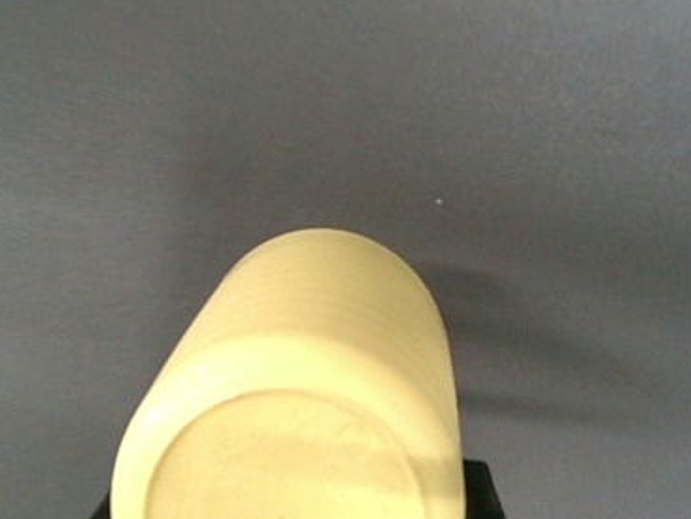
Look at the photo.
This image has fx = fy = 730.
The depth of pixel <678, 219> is 23.7cm.
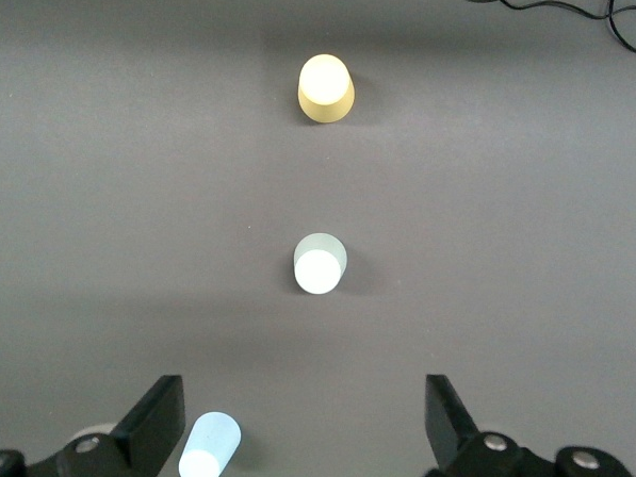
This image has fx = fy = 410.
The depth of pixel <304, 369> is 61.8cm.
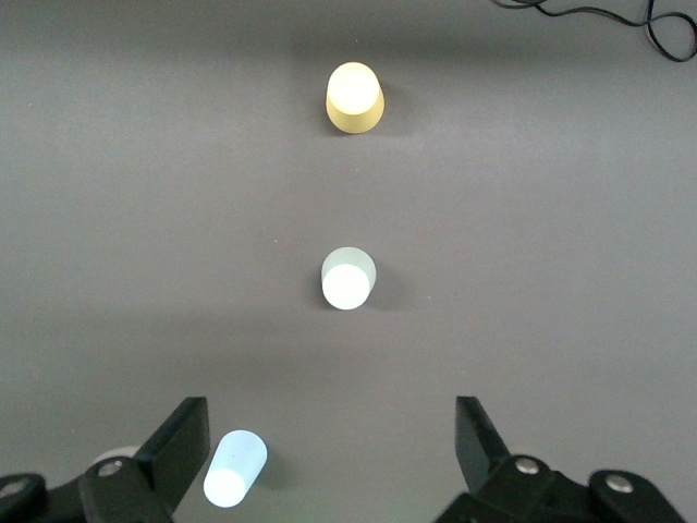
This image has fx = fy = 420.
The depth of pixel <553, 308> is 59.1cm.
